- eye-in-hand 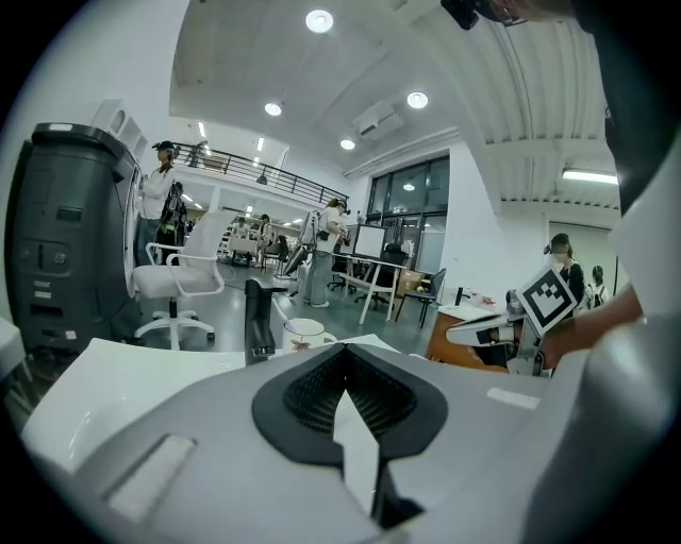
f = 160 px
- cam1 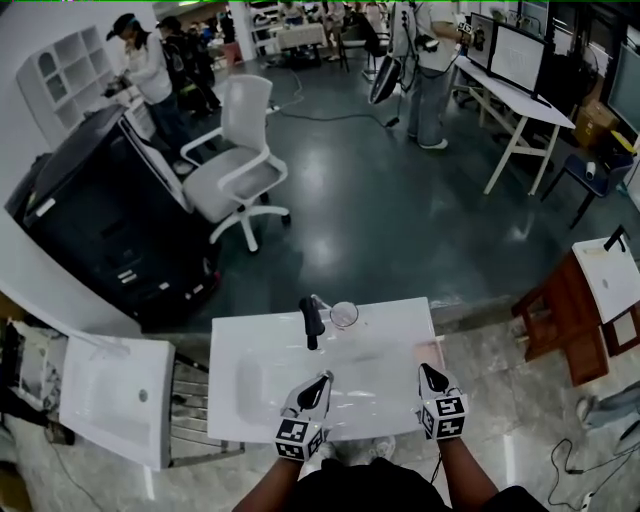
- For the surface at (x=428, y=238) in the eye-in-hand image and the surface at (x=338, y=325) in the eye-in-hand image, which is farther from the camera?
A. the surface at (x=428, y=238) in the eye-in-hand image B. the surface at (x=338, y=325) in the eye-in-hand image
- A.
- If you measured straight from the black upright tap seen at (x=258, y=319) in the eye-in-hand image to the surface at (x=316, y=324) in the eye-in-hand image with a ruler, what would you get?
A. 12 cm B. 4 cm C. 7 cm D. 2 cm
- A.
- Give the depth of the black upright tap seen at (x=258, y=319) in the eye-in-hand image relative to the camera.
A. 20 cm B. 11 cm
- A.
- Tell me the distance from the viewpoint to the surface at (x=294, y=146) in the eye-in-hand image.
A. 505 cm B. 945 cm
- A.
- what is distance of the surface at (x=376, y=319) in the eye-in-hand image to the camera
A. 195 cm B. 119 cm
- A.
